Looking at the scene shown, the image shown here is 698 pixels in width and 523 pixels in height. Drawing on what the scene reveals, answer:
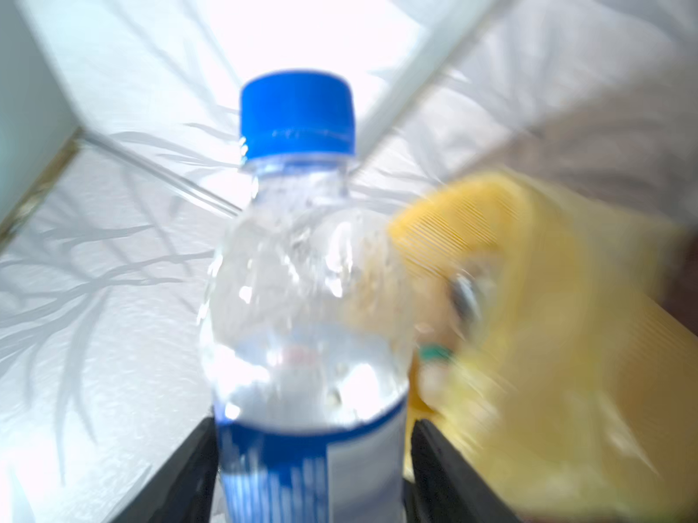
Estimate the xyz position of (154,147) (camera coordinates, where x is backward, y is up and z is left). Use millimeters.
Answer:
(-622, 245, 445)

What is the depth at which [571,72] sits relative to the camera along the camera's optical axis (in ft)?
1.099

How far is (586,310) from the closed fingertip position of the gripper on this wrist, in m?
0.171

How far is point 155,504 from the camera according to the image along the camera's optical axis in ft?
0.185

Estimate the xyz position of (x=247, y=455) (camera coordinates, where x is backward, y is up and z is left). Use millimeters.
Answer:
(-69, -44, 25)

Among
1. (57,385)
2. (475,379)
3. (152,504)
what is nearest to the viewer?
(152,504)

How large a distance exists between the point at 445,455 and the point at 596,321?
152 mm

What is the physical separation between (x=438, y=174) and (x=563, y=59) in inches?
7.43

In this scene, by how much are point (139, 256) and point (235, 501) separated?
775mm

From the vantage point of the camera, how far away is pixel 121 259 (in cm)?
64.9

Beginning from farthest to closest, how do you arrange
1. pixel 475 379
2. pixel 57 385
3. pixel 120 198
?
pixel 120 198 > pixel 57 385 > pixel 475 379

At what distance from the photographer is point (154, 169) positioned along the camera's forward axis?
0.694 meters

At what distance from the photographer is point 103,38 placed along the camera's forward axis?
0.420 metres

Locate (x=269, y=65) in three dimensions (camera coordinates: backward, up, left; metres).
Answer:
(-0.398, 0.254, 0.111)

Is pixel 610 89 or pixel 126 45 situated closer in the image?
pixel 610 89

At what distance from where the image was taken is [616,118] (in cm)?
36.6

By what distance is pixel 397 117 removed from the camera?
0.419m

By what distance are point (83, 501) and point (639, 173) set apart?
1.066 metres

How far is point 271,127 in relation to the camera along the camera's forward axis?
7.7cm

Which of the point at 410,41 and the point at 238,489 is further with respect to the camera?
the point at 410,41

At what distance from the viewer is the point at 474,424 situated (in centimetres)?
18.1

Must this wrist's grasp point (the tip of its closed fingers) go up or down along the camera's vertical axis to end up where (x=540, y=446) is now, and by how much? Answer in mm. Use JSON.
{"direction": "down", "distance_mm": 45}

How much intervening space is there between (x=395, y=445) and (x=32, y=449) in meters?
0.846

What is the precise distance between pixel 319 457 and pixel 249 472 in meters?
0.018

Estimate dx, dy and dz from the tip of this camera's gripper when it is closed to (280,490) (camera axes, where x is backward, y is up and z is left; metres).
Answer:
(0.025, 0.001, 0.003)

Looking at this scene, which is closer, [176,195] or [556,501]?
[556,501]

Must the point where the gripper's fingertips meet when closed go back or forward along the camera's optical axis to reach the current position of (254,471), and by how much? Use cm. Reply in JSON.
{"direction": "back", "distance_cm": 2.4}
